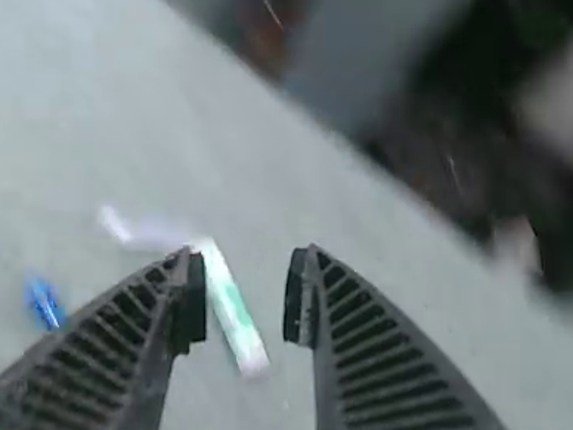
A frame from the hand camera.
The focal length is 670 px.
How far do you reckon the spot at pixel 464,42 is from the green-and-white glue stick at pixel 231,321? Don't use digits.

One hundred thirty-five centimetres

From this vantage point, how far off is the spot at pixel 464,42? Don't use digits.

One hundred sixty-two centimetres

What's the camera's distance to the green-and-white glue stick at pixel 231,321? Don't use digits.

Forty-five centimetres

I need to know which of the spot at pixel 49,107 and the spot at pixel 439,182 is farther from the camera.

The spot at pixel 439,182

